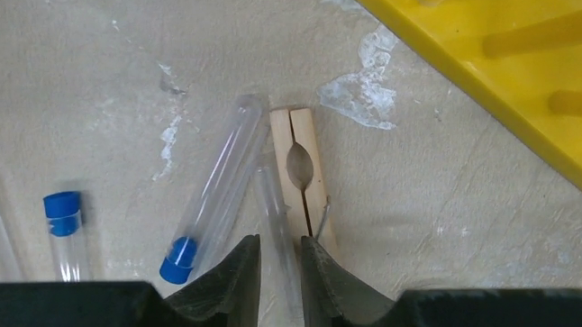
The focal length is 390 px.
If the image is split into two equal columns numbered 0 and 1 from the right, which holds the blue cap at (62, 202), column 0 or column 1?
Column 1
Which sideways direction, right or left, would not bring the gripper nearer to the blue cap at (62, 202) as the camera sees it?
Right
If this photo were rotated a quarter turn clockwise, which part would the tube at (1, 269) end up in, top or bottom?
Top
